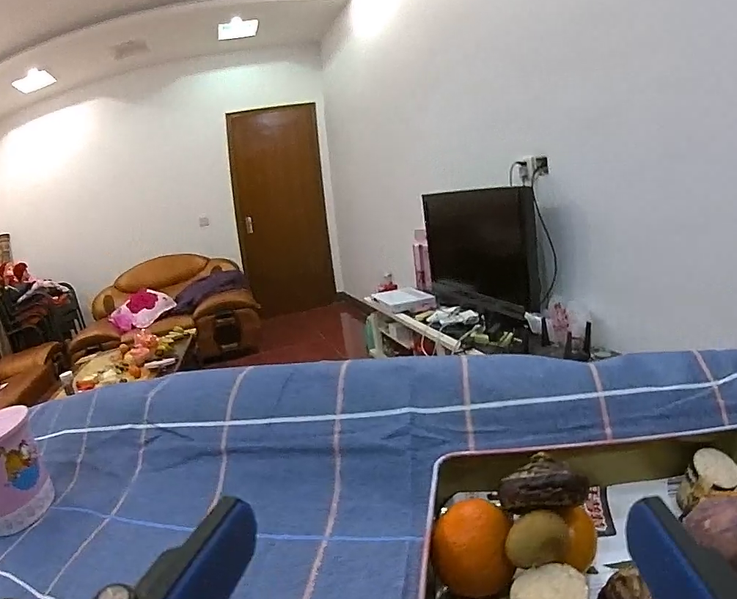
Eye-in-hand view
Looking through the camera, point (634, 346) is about four feet away.
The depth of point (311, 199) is fifteen feet.
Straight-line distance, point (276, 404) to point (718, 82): four feet.
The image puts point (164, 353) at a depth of seven feet.
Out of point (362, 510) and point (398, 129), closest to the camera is point (362, 510).
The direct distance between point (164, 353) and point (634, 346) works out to six feet.
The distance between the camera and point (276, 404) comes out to one foot.
